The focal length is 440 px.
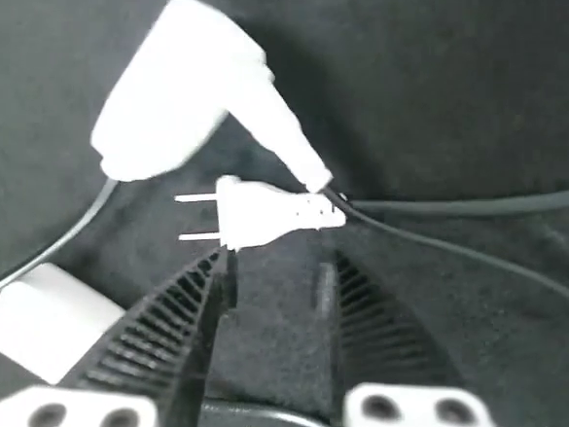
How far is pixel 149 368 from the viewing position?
0.287 feet

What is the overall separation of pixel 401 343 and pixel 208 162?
0.084 meters

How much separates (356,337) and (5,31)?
0.152m

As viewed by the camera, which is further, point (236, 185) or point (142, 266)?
point (142, 266)

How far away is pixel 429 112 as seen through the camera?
126 millimetres

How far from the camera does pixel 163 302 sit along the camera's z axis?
10.6cm

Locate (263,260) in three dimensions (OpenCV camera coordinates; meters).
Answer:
(-0.007, 0.016, 0.150)

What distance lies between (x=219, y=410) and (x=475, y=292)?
0.104 m

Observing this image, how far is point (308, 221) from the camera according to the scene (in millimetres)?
137

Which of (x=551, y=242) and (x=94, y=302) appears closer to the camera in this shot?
(x=551, y=242)

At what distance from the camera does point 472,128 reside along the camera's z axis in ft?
0.410

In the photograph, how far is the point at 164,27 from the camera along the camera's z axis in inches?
4.53

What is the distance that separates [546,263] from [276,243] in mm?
80

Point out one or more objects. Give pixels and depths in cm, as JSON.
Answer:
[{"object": "small white two-prong plug", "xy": [257, 213], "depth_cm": 13.7}]

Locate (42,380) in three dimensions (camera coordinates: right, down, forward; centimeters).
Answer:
(-10.4, 7.2, 19.0)

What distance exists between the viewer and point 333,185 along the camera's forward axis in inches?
5.43

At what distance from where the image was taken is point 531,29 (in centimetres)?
11.5

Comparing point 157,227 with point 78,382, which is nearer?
point 78,382
